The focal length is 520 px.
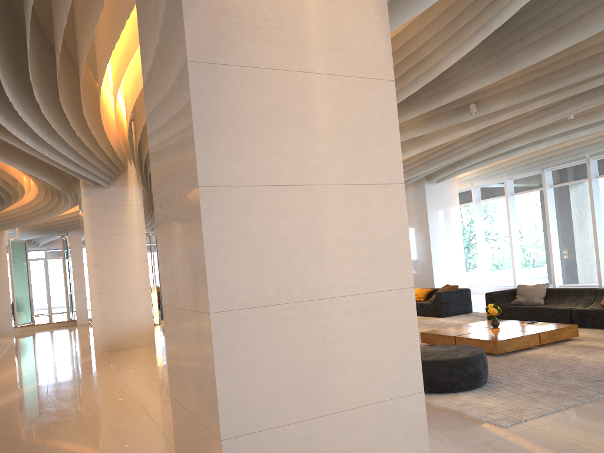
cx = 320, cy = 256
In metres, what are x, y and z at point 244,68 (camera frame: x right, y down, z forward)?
(-0.39, -0.98, 2.72)

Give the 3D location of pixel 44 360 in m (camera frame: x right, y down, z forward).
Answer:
(-5.67, 2.13, 10.77)

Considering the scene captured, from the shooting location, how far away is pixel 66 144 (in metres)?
8.61

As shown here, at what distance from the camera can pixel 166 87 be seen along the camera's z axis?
3.05m

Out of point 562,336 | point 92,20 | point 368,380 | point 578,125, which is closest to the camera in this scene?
point 368,380

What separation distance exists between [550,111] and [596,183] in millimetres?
5762

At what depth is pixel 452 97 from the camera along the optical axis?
715 cm

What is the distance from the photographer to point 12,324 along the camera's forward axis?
18.9 m

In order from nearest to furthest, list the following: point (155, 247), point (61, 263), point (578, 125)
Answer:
point (578, 125), point (61, 263), point (155, 247)

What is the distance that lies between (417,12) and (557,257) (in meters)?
11.8

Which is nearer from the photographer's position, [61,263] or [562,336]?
[562,336]

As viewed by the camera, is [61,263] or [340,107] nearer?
[340,107]

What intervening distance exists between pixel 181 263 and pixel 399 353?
137 cm

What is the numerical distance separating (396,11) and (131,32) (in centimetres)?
311

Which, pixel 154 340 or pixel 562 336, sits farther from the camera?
pixel 154 340

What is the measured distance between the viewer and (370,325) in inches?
117

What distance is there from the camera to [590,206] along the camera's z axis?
1361 centimetres

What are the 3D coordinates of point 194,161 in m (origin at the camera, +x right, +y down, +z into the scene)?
(-0.63, -0.47, 2.60)

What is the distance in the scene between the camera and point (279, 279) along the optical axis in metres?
2.74

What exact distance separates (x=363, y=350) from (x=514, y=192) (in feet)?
46.7

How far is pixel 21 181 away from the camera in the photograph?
1210cm

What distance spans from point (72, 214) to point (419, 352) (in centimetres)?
1732

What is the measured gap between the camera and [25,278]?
1981cm
